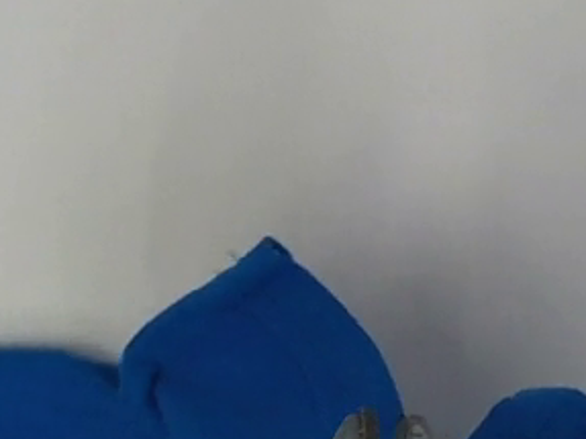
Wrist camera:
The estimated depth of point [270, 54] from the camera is 12.1 inches.
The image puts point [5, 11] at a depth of 13.0 inches.
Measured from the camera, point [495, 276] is 10.9 inches away.
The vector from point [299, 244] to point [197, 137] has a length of 2.0 inches.
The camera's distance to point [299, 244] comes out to 11.5 inches.
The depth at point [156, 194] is 12.0 inches.
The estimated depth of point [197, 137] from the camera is 12.1 inches.
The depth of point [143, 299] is 11.8 inches.
